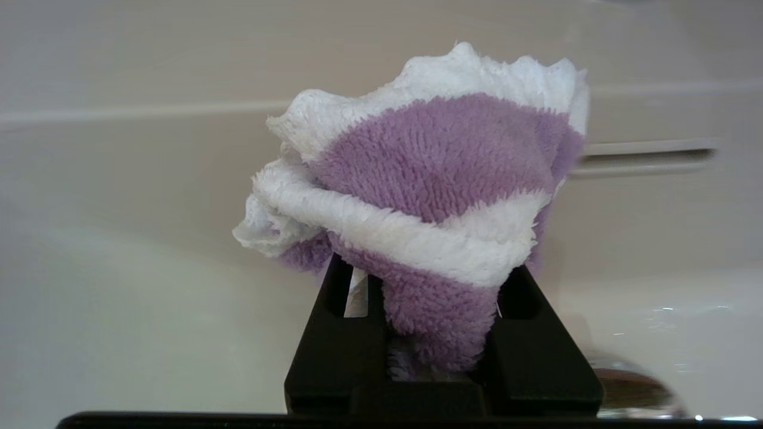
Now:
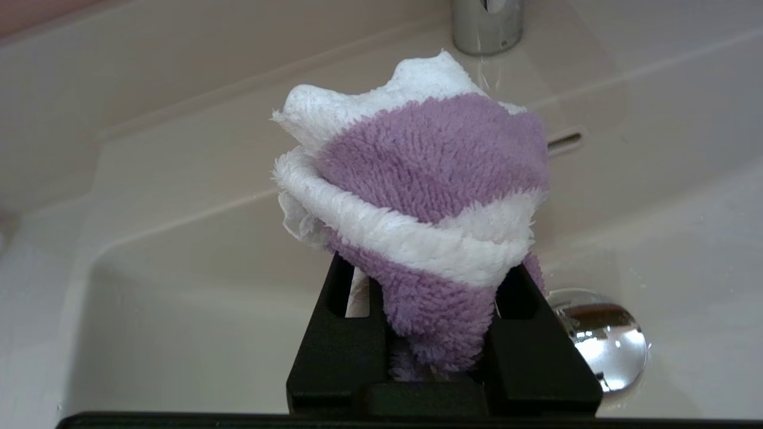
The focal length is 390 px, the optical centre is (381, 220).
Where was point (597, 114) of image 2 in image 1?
[722, 136]
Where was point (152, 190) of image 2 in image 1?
[53, 66]
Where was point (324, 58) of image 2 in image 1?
out of view
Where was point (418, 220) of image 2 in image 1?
moved
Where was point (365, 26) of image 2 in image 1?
out of view
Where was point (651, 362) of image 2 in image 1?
out of view
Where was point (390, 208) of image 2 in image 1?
moved
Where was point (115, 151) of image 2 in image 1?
out of view
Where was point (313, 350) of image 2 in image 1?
on the gripper
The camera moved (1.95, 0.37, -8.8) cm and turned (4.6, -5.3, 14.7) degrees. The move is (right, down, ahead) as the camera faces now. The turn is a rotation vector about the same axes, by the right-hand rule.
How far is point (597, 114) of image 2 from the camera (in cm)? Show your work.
In image 1: (722, 136)
Lens distortion: small
Corrected for the turn = (722, 136) rotated by (-4.6, 5.3, -14.7) degrees = (750, 69)
Disparity in x = 750 - 597 = 153 px
Pixels from centre = 750 - 381 = 369 px
Depth = (focal length * move right - pixels from centre * move ahead) / disparity = (390 * 1.95 - 369 * (-8.8)) / 153 = (760.5 - (-3247.2)) / 153 = 4007.7 / 153 = 26.2 cm
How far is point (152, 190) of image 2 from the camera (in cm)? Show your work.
In image 1: (53, 66)
Lens distortion: small
Corrected for the turn = (53, 66) rotated by (-4.6, 5.3, -14.7) degrees = (94, 185)
Disparity in x = 94 - 152 = -58 px
Pixels from centre = 94 - 381 = -287 px
Depth = (focal length * move right - pixels from centre * move ahead) / disparity = (390 * 1.95 - (-287) * (-8.8)) / (-58) = (760.5 - 2525.6) / (-58) = -1765.1 / (-58) = 30.4 cm
